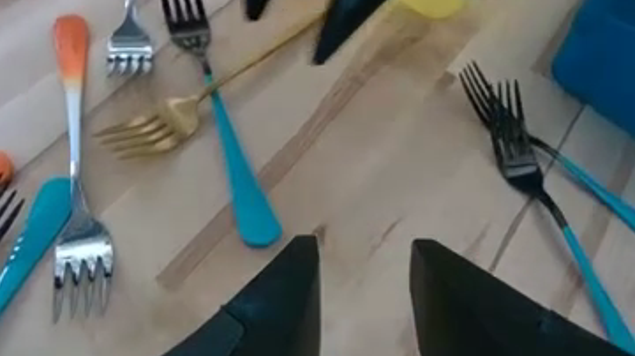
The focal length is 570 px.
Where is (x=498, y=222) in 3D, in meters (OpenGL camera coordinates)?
(0.100, -0.025, -0.318)

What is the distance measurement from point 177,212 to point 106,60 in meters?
0.11

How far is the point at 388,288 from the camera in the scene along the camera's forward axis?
28.7 centimetres

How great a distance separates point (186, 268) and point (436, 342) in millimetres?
205

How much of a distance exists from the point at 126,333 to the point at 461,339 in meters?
0.21

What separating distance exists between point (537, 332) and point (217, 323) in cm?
3.9

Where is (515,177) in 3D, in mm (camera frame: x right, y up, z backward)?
(115, 1, -332)

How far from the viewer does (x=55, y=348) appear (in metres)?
0.25

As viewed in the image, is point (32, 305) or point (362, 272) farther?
point (362, 272)

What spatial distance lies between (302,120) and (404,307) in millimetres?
122

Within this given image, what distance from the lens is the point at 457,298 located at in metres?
0.08

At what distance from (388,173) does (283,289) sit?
24.8 cm

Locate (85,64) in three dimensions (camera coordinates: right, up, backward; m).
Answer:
(-0.136, 0.067, -0.332)

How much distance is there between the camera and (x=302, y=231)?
0.30m

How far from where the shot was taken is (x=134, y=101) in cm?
32.3

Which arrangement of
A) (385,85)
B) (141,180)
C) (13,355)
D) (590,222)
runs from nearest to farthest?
(13,355), (141,180), (590,222), (385,85)

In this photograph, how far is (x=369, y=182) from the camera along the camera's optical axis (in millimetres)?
319

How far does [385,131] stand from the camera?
0.34 m

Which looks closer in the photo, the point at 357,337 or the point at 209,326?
the point at 209,326

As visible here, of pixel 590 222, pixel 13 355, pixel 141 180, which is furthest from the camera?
pixel 590 222

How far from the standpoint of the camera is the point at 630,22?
1.421ft

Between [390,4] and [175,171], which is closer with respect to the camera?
[175,171]

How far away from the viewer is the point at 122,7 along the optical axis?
0.36m
